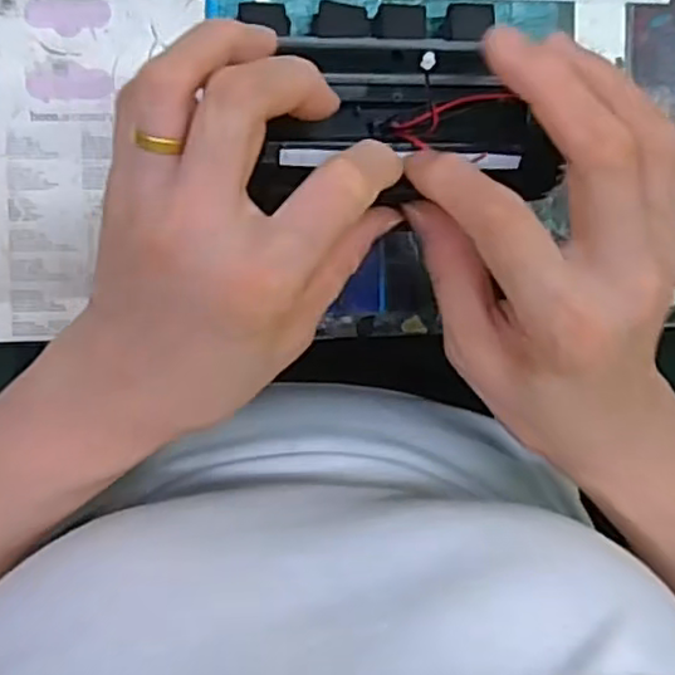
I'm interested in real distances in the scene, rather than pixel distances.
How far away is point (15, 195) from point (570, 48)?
0.23 metres

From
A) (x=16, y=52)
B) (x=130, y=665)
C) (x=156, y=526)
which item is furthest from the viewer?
(x=16, y=52)

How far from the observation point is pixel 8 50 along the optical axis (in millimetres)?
326

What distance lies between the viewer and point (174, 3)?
32.7 cm

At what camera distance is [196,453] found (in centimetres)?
38.6

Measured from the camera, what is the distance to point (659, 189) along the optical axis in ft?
0.88

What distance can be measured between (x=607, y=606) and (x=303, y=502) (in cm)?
10.6

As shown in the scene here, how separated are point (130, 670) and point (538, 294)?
0.534 ft

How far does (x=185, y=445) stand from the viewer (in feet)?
1.27

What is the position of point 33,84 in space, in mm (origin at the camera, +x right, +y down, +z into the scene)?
(-133, -110, 330)

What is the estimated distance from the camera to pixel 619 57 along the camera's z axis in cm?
35.8

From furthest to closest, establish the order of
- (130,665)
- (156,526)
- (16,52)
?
(16,52), (156,526), (130,665)

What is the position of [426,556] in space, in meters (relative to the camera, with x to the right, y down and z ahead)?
(0.029, 0.070, 0.276)

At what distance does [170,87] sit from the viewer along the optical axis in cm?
23.7

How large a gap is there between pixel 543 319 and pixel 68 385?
168 millimetres

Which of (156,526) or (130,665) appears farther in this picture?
(156,526)

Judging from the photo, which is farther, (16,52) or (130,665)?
(16,52)

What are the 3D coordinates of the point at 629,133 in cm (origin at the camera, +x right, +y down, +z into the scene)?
(9.3, -6.6, 25.3)

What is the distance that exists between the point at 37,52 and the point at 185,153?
136mm

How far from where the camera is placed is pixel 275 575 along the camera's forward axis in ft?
0.86

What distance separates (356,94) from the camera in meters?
0.29

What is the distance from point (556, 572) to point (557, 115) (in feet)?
0.48
